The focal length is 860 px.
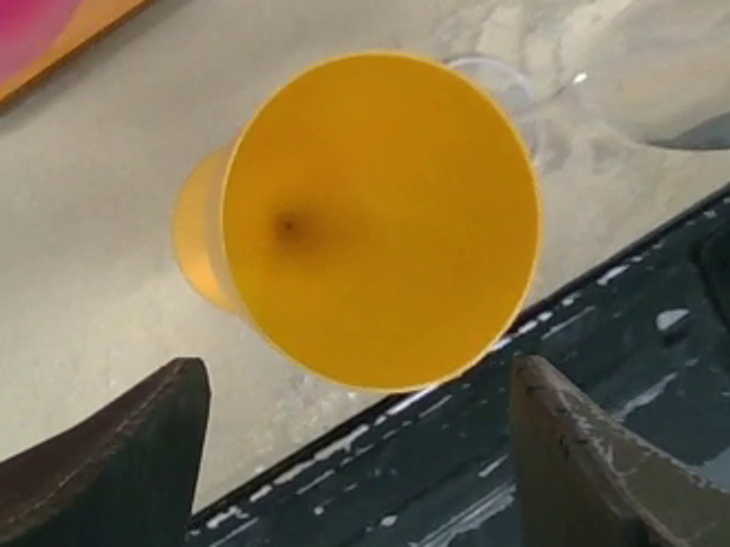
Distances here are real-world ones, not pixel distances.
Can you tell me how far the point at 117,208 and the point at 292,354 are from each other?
16.8 cm

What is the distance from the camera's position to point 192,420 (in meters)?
0.139

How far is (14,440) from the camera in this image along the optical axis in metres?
0.337

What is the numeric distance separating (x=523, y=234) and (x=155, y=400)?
129 mm

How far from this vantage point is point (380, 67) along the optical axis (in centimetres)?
21.2

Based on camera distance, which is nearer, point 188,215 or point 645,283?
point 188,215

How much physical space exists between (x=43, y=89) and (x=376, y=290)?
0.538 ft

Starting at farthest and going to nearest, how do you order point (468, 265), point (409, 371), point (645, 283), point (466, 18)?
point (645, 283) → point (466, 18) → point (468, 265) → point (409, 371)

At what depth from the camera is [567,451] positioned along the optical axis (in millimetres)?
102

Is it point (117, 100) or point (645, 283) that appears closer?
point (117, 100)

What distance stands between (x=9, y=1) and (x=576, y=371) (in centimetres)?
32.9

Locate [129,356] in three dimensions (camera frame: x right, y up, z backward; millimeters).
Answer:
(-94, -33, -349)

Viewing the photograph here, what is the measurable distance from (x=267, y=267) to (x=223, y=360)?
82mm

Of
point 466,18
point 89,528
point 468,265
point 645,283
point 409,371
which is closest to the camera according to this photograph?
point 89,528

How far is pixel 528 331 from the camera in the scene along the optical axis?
0.403 metres

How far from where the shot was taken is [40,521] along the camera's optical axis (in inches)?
3.21

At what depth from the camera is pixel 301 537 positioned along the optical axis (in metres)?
0.369

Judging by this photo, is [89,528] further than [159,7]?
No

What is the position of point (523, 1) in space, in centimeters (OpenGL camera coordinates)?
(7.6, 13.0, -40.1)

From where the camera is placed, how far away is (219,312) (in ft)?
1.181

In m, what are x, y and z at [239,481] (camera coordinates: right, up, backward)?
(-0.052, -0.086, -0.364)

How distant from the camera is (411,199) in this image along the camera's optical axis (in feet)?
0.867

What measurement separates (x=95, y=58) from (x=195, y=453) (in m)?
0.242
